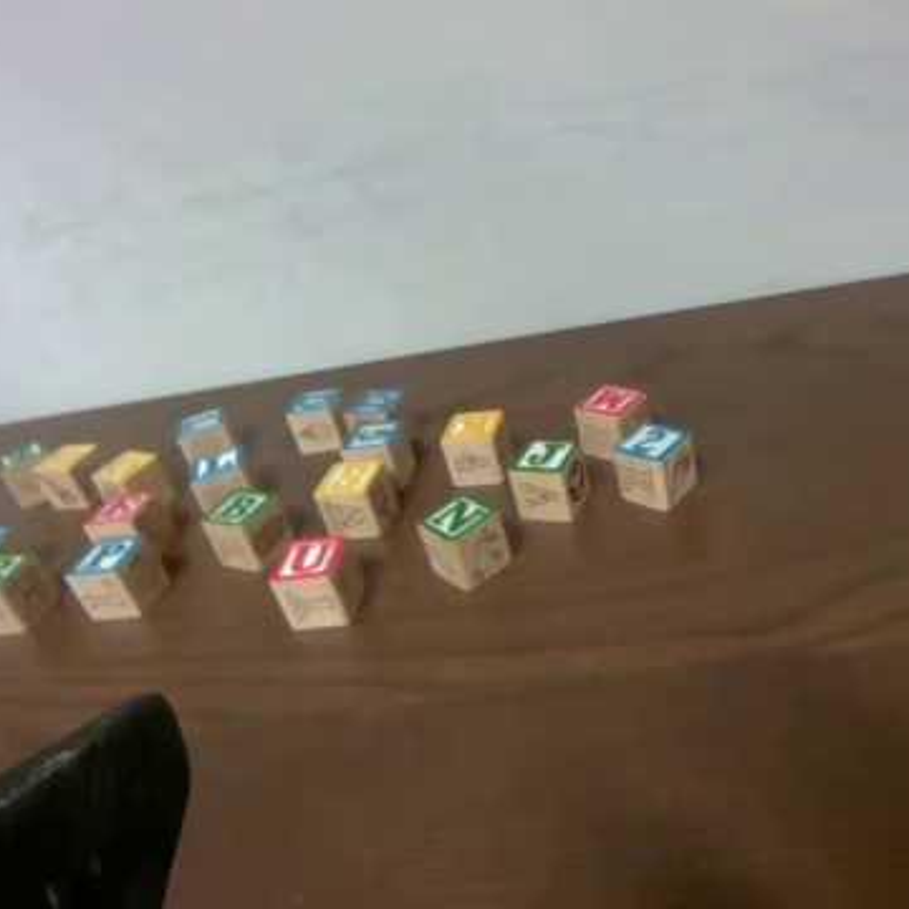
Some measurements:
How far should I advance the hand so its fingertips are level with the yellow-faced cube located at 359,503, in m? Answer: It's 0.299 m.
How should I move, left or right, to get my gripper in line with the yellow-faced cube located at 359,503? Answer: For the yellow-faced cube located at 359,503, it's left.
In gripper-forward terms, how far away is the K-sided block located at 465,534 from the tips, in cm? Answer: That'd be 25.0 cm.
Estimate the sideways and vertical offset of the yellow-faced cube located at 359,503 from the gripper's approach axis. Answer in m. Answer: It's 0.114 m left and 0.129 m down in the gripper's frame.
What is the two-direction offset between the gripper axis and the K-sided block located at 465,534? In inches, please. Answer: Aligning the claw with the K-sided block located at 465,534 in the tool frame takes 2.1 in left and 4.6 in down.
